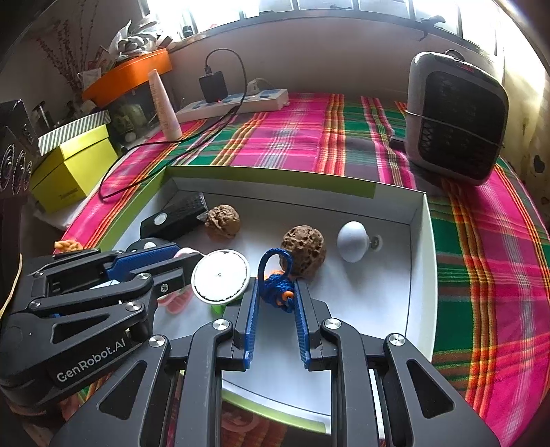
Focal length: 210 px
[request] How far off is the spot at x=259, y=82 from whoever took this picture in cm?
[reply] 36.8 cm.
[request] From this vantage point, how far off is the spot at x=153, y=168 in cm?
[reply] 28.0 cm.
[request] How long would a straight line from the spot at x=400, y=98 to the spot at x=314, y=53 be in cm?
[reply] 22.5 cm.
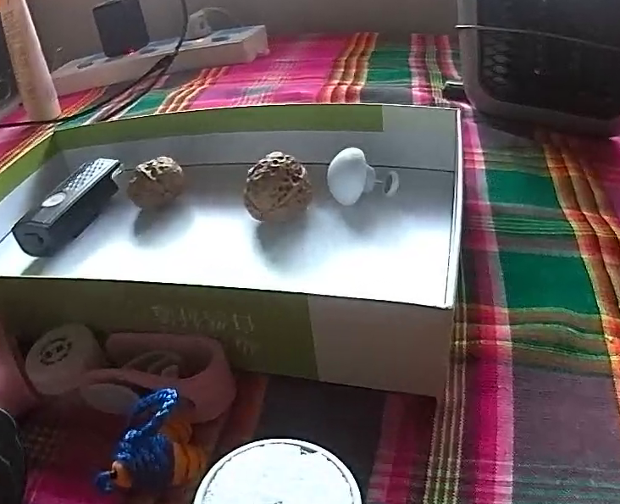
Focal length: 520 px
[request] How far off is the spot at x=406, y=427 from whoever took this picture in cm?
[reply] 14.1 cm.
[request] From this vantage point, how far off is the spot at x=372, y=283 in cm?
[reply] 19.1 cm.
[request] How long would a straight line from the spot at x=205, y=141 to the spot at x=406, y=427 be in cm?
[reply] 19.8 cm.
